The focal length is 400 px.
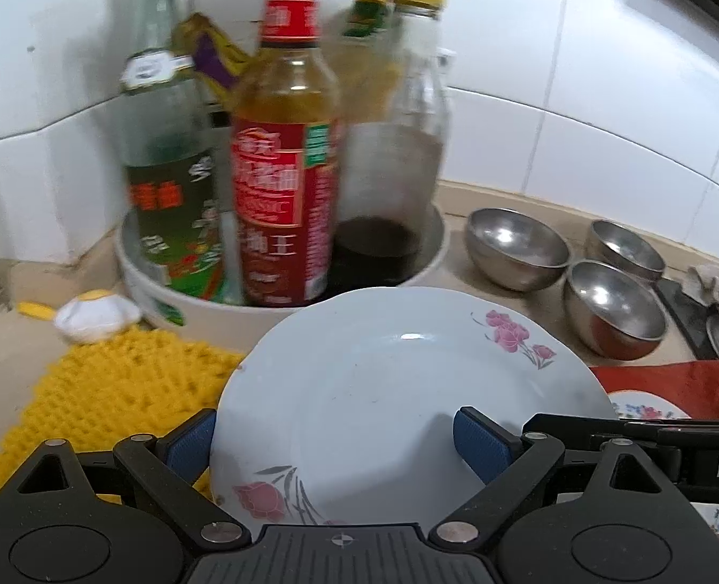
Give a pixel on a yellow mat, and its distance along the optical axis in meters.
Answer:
(112, 387), 0.219 meters

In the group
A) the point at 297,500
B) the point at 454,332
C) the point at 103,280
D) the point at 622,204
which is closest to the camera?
the point at 297,500

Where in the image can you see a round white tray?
[284,308]

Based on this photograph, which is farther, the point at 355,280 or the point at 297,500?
the point at 355,280

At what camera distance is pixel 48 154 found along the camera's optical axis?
228mm

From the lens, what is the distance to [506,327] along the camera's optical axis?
0.185 metres

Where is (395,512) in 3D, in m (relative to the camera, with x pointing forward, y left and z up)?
(0.126, -0.014, -0.078)

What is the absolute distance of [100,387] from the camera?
0.710 feet

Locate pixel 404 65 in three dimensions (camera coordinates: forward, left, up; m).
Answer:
(0.193, -0.025, 0.125)

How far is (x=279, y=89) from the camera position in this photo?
183mm

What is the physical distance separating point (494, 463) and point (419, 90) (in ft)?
0.623

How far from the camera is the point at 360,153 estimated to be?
23.1 centimetres

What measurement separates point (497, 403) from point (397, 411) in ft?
0.151

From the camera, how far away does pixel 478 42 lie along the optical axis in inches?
15.33

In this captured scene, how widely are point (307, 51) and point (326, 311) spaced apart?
137mm

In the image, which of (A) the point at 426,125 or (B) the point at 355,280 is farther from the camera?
(B) the point at 355,280

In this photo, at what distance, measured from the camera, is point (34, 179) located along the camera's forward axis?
9.21 inches

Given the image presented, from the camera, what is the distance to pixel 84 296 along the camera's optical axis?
0.807 ft

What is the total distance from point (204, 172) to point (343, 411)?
0.172m
